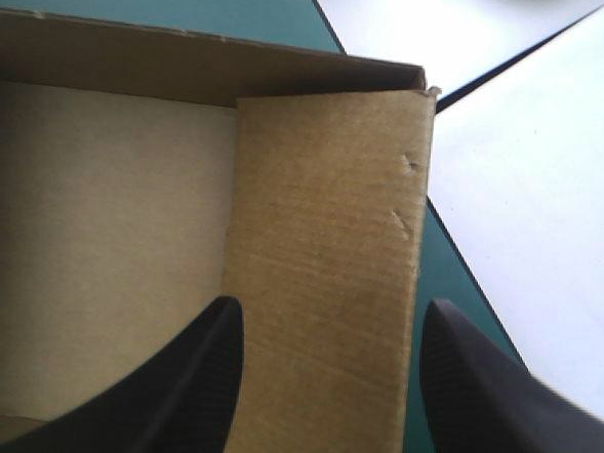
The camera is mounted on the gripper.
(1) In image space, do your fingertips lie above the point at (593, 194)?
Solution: no
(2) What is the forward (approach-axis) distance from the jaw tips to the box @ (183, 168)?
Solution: 163 mm
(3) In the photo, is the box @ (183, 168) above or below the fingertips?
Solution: above
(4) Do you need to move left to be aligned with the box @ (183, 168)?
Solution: yes
